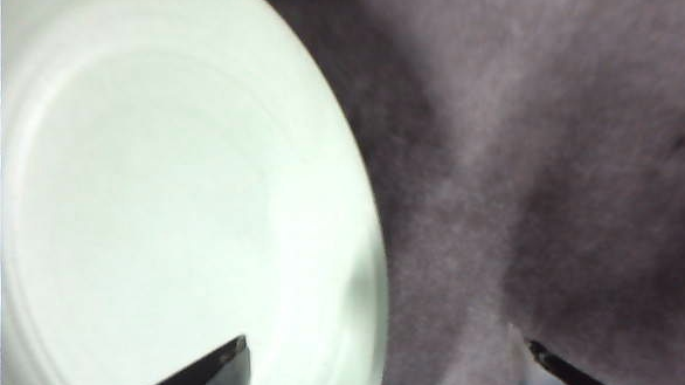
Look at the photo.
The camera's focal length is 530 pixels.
EE-frame delta to the plate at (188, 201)	Left by 6 cm, up by 2 cm, forward by 5 cm.
